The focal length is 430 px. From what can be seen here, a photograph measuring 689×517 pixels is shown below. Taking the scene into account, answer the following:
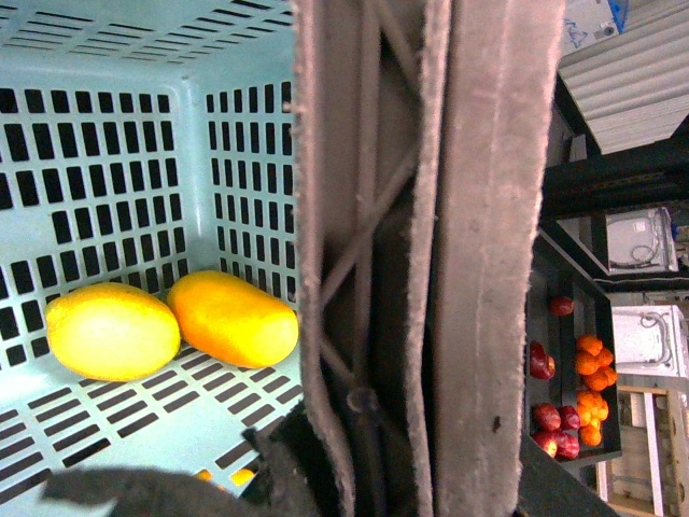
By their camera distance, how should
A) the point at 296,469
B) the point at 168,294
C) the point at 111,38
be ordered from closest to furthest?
the point at 296,469 → the point at 111,38 → the point at 168,294

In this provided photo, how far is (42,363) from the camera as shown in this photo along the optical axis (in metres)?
0.28

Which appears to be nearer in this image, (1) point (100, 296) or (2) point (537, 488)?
(2) point (537, 488)

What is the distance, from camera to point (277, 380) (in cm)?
29.6

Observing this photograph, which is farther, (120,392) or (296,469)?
(120,392)

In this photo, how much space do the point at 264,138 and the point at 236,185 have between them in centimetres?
4.8

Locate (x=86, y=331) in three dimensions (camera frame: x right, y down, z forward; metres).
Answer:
(-0.156, 0.040, 0.258)

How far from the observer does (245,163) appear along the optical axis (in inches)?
12.08

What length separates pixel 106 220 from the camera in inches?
11.74

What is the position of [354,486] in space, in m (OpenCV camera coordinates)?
(0.002, 0.039, 0.075)

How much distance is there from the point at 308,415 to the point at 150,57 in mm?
277

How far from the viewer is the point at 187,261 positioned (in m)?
0.35

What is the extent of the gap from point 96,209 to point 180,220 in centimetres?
6.3

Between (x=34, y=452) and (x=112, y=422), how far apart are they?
39 mm

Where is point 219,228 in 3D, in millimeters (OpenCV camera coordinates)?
(-101, -29, 346)

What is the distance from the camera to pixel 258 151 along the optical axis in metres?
0.29

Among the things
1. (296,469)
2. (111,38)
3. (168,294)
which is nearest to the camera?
(296,469)

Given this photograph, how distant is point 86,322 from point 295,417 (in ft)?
0.76

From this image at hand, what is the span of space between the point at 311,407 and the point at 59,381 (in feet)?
0.95

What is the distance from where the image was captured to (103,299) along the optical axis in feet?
0.88

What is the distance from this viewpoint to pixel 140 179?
0.31 m

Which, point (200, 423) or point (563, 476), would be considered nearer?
point (563, 476)

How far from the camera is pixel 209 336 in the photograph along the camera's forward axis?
0.30 m
